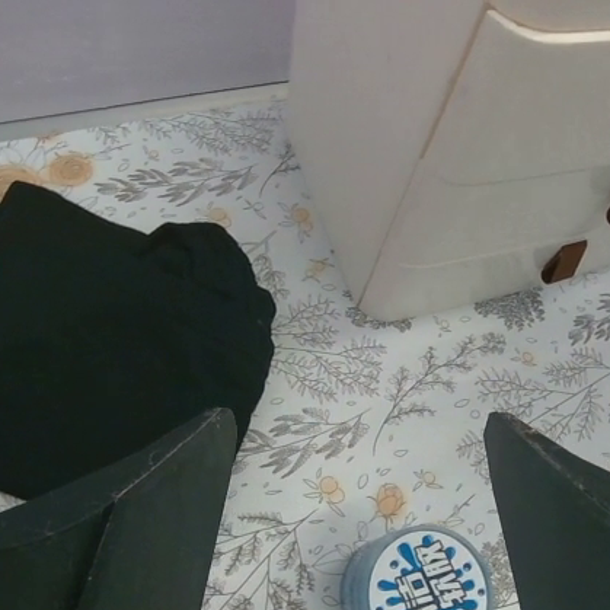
For the shortest reach from an image edge to the small blue round tub at (x=415, y=594), should the arm enter from the right or left edge? -> right
To back away from the black cloth at (x=56, y=342), should the gripper move toward the right or left side of the image? -> right
If you ran np.fliplr on the photo, which side would the black cloth at (x=56, y=342) appear on, left or right? -> right
